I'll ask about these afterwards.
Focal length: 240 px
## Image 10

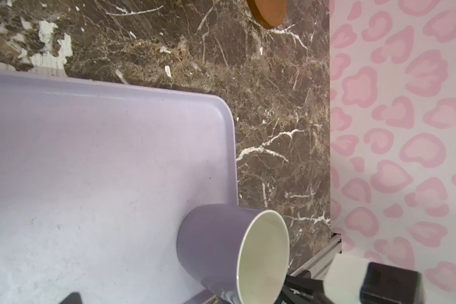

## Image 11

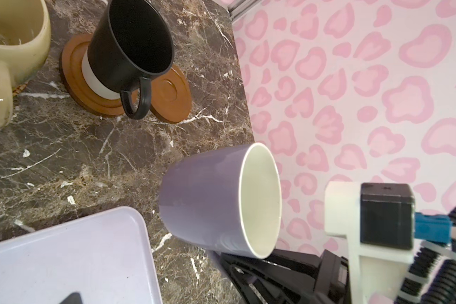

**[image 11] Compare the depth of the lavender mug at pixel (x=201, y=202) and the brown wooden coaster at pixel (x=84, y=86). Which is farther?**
Checking the lavender mug at pixel (x=201, y=202) against the brown wooden coaster at pixel (x=84, y=86), the farther from the camera turns out to be the brown wooden coaster.

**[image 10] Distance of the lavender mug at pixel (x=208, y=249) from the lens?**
The lavender mug at pixel (x=208, y=249) sits 21.6cm from the camera.

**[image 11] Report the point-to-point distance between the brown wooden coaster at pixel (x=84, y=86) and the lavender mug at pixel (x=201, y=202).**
distance from the brown wooden coaster at pixel (x=84, y=86) to the lavender mug at pixel (x=201, y=202) is roughly 23.8cm

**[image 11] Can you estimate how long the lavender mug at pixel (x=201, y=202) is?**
The longest visible dimension of the lavender mug at pixel (x=201, y=202) is 11.7cm.

